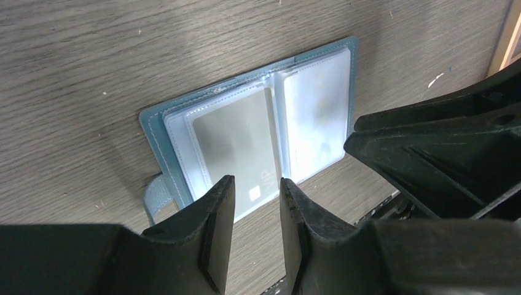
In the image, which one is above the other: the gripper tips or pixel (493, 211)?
the gripper tips
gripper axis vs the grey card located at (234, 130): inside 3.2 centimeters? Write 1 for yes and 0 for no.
1
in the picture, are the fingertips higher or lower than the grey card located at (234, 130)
lower
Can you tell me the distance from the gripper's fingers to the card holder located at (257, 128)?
approx. 3.6 centimeters
